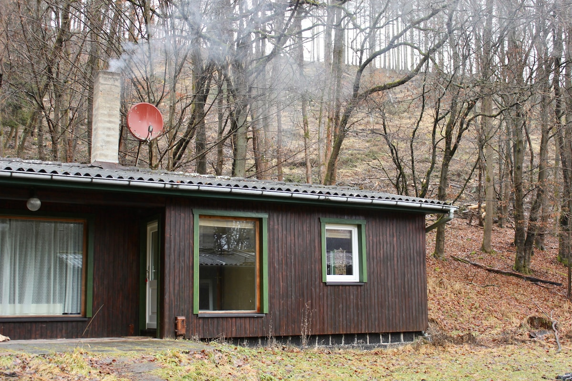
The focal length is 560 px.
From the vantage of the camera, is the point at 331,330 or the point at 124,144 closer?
the point at 331,330

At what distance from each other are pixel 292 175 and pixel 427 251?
8.14 meters

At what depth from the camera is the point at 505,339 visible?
34.6ft

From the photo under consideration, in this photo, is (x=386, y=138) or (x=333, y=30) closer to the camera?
(x=386, y=138)

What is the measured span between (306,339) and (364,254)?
190 centimetres

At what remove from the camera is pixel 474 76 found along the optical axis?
16.4 metres

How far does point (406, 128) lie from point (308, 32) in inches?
202

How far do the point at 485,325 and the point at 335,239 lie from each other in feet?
16.8

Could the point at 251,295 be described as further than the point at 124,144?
No

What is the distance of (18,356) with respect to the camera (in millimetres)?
5355

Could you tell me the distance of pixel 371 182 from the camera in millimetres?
25766

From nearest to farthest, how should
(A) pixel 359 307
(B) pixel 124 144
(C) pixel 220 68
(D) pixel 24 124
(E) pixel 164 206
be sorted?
(E) pixel 164 206
(A) pixel 359 307
(C) pixel 220 68
(B) pixel 124 144
(D) pixel 24 124

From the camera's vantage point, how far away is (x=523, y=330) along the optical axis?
461 inches

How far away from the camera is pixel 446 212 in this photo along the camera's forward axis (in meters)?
10.5

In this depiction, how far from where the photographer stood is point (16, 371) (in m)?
4.86

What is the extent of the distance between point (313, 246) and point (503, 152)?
13950 mm

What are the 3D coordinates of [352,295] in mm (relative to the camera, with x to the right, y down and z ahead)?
(1160, 1834, 9805)

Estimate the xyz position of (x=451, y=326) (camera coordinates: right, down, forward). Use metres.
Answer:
(3.68, 3.03, 12.52)

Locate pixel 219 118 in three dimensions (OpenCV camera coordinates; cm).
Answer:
(-181, -194, 1522)

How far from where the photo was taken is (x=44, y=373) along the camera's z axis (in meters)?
4.93

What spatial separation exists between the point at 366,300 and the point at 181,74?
7701 mm

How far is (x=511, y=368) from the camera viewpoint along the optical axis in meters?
7.88

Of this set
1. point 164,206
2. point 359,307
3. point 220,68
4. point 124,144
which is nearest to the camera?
point 164,206
